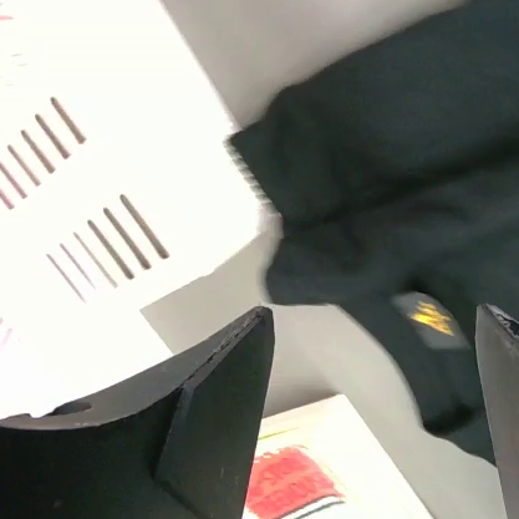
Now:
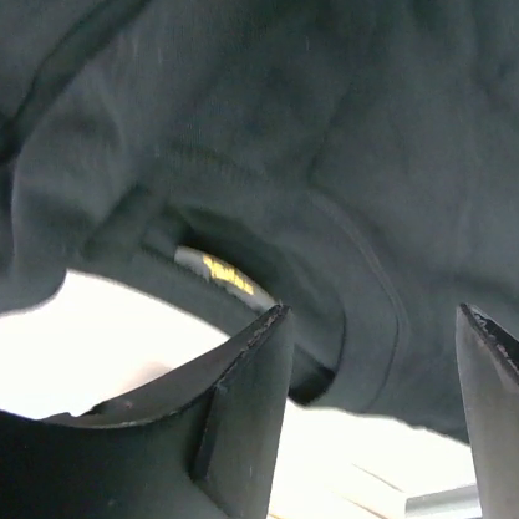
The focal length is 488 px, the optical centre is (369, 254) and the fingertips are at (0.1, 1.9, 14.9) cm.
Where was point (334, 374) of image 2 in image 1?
[471, 411]
